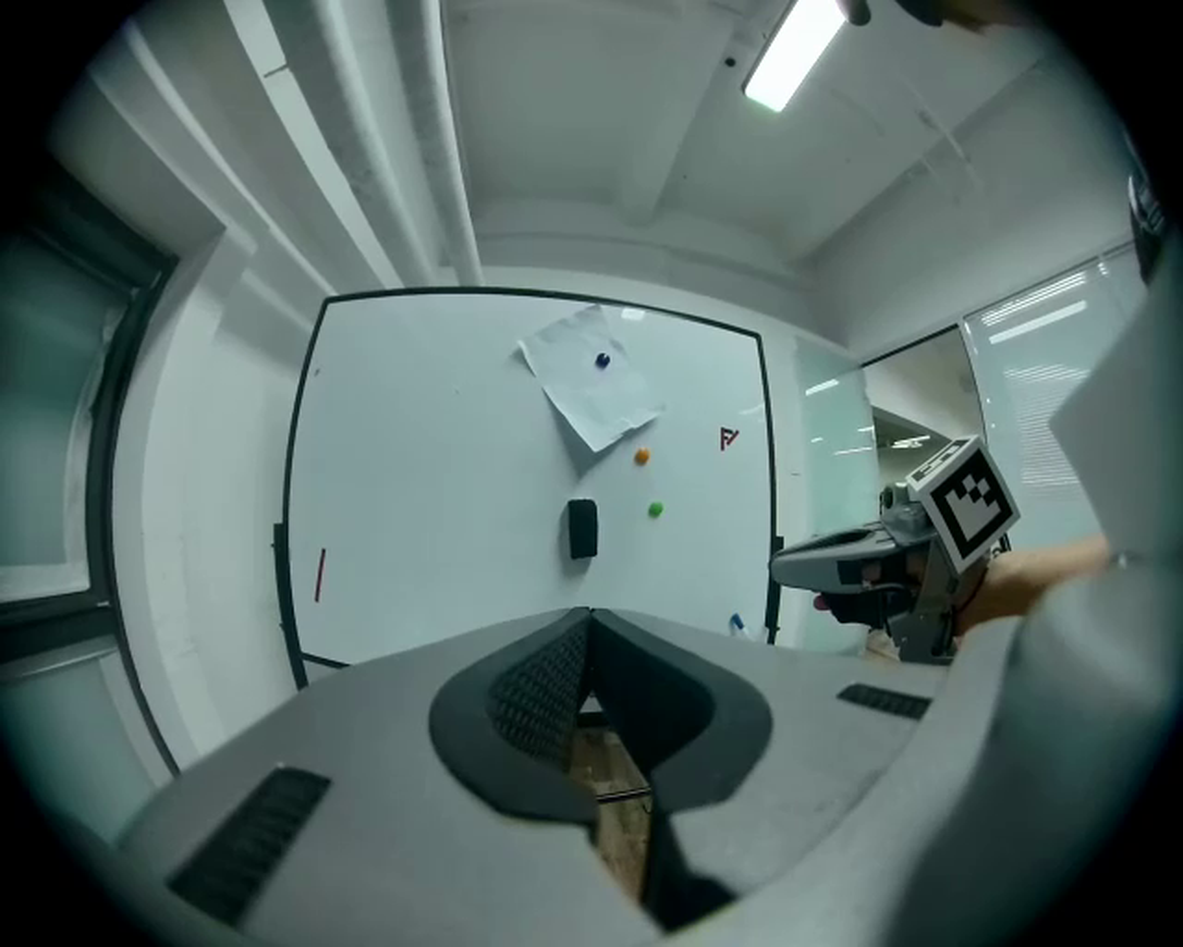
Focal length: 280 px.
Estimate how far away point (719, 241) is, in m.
1.793
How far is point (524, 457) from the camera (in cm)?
55.5
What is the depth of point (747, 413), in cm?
66.6
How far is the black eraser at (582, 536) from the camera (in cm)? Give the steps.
Actual size ≈ 11.2 cm
Edge pixels: (582, 500), (582, 557)
Size in the image = 557 − 500 = 57 px
Distance from the camera = focal length × actual size / size in the image = 280 × 11.2 / 57 = 55.0 cm
